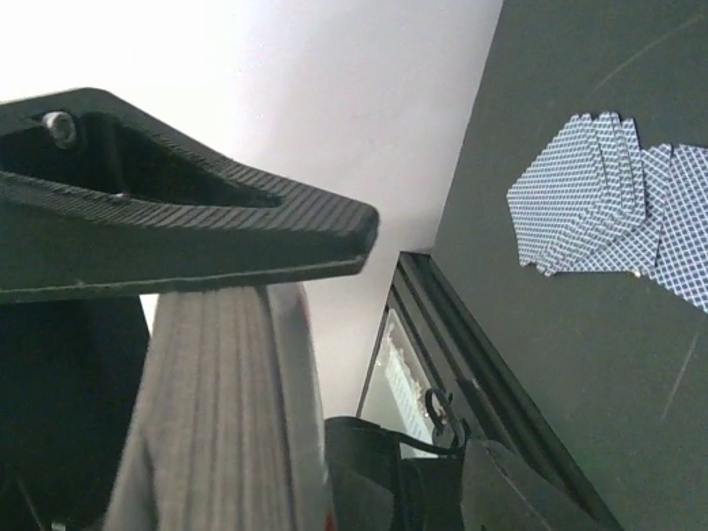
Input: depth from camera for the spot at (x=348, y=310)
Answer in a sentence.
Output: The spot at (x=348, y=310) sits about 0.650 metres away.
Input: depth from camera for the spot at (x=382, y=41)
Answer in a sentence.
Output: The spot at (x=382, y=41) sits about 0.509 metres away.
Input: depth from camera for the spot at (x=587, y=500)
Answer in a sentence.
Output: The spot at (x=587, y=500) sits about 0.287 metres away.
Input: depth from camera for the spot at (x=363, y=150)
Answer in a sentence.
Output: The spot at (x=363, y=150) sits about 0.555 metres away.
